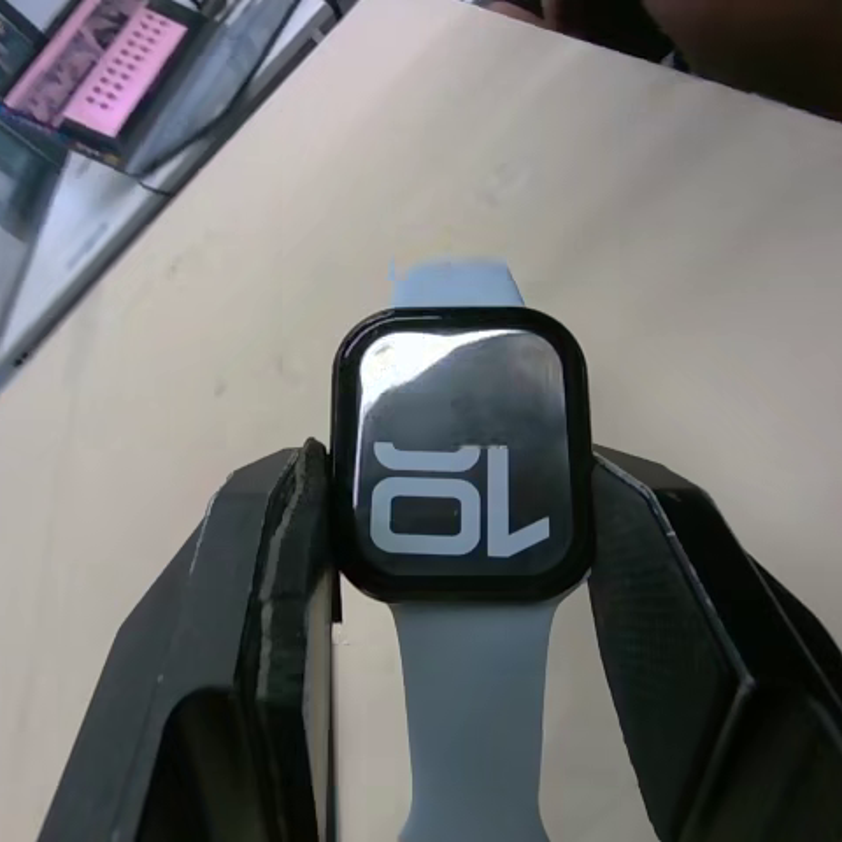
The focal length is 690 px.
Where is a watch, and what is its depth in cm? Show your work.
Location: (462, 451)
Edge pixels: (339, 554), (592, 549)
Size in pixels = sqrt((592 - 339)**2 + (554 - 549)**2) = 253 px
Physical size ~ 3.1 cm
Distance from the camera = focal length * physical size / size in pixels = 690 * 3.1 / 253 = 8.5 cm
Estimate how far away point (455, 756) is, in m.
0.087
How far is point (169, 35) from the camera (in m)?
0.951
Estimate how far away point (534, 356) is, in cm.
9.4
